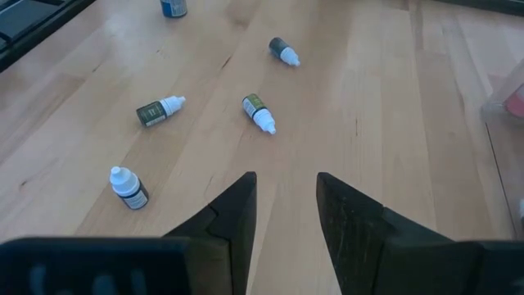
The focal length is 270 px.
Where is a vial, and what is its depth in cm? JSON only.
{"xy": [153, 113], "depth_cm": 25.2}
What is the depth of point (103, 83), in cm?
28.9
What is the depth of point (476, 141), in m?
0.278
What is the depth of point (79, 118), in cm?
26.0
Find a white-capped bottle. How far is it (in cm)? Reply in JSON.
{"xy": [126, 183], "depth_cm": 18.6}
